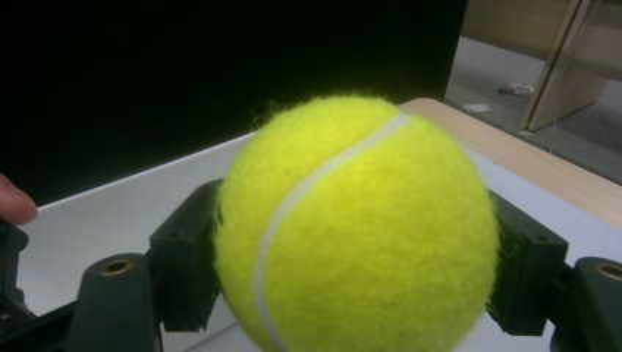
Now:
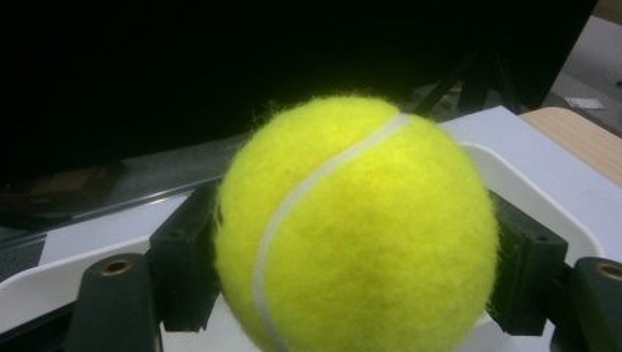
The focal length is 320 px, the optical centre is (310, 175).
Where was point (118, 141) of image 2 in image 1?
[43, 187]
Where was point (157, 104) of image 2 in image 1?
[86, 144]
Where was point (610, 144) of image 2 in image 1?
[458, 118]
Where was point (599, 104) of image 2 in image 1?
[488, 108]
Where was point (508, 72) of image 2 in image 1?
[411, 86]
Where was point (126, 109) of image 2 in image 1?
[51, 152]
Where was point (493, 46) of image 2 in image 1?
[395, 65]
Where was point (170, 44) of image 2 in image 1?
[95, 84]
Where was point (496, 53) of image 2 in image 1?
[398, 71]
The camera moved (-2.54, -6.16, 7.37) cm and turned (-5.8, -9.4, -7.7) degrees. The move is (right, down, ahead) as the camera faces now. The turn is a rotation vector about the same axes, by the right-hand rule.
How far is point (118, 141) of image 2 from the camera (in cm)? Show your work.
Match in image 1: (43, 187)
Lens distortion: small
Corrected for the turn = (43, 187) rotated by (5.8, 9.4, 7.7) degrees = (123, 126)
Shift in y = 126 − 141 = -15 px
Pixels from centre = 126 − 175 = -49 px
Depth = (focal length × move down − pixels from centre × move ahead) ÷ shift = (320 × (-6.16) − (-49) × 7.37) ÷ (-15) = (-1971.2 − (-361.13)) ÷ (-15) = -1610.07 ÷ (-15) = 107.3 cm
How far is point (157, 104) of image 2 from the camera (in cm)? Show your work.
Match in image 1: (86, 144)
Lens distortion: small
Corrected for the turn = (86, 144) rotated by (5.8, 9.4, 7.7) degrees = (161, 91)
Shift in y = 91 − 104 = -13 px
Pixels from centre = 91 − 175 = -84 px
Depth = (focal length × move down − pixels from centre × move ahead) ÷ shift = (320 × (-6.16) − (-84) × 7.37) ÷ (-13) = (-1971.2 − (-619.08)) ÷ (-13) = -1352.12 ÷ (-13) = 104.0 cm
